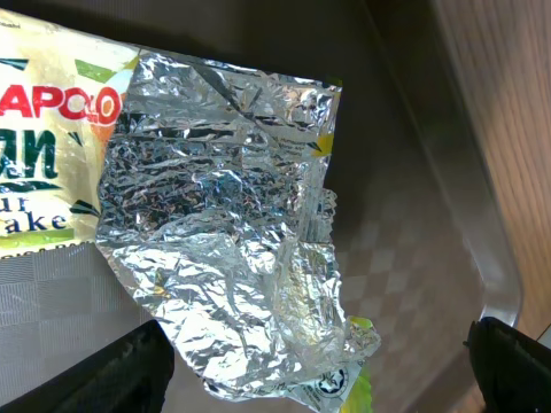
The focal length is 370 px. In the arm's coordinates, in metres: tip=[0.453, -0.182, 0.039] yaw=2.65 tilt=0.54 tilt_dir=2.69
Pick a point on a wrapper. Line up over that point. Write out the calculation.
Wrapper: pixel (215, 244)
Spot straight below the gripper: (314, 339)
Error right in the picture: about -0.018 m
Error up in the picture: about 0.023 m
Picture right, in the arm's axes = (cos(yaw), sin(yaw)) = (cos(2.65), sin(2.65)) = (-0.882, 0.472)
Picture up, in the arm's axes = (-sin(yaw), cos(yaw)) = (-0.472, -0.882)
Move = error right * picture right + error up * picture up = -0.018 * (-0.882, 0.472) + 0.023 * (-0.472, -0.882) = (0.005, -0.029) m
Goal = tip + move = (0.453, -0.182) + (0.005, -0.029) = (0.458, -0.211) m
Length of the move = sqrt(0.005^2 + (-0.029)^2) = 0.029 m
Lined up before the move (within 0.02 m)? 0.029 >= 0.02, so no
